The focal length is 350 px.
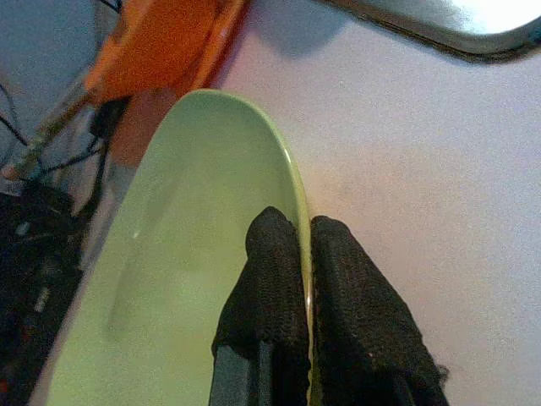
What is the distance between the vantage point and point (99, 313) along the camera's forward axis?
23.2 cm

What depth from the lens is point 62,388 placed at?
21.6 cm

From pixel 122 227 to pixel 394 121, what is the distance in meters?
0.197

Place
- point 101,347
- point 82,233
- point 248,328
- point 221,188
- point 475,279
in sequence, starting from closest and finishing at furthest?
point 248,328 < point 475,279 < point 221,188 < point 101,347 < point 82,233

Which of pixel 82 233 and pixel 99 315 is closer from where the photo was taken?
pixel 99 315

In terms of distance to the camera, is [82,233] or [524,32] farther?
[82,233]

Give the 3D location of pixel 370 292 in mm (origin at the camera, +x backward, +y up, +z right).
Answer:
(-68, -17, 20)

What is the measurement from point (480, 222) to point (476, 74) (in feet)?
0.143

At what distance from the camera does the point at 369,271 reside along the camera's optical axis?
2.89 inches

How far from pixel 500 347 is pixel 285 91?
13.1cm

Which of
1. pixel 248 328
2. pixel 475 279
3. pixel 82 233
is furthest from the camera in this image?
pixel 82 233

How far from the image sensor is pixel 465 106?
0.315 feet

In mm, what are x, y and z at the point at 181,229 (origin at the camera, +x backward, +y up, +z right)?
(-189, -12, -49)

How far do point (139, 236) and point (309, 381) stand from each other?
189mm

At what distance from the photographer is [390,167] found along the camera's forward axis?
0.108 meters

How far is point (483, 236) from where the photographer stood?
0.084 metres

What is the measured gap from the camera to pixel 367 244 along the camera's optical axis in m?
0.104

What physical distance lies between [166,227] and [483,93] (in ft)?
0.552

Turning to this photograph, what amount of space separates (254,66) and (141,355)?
172 mm

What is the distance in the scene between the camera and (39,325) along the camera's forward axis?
1.137ft

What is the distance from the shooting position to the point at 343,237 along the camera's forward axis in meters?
0.084

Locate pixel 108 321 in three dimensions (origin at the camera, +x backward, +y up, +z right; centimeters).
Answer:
(-22.5, -7.5, -10.6)

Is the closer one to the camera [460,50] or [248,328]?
[248,328]
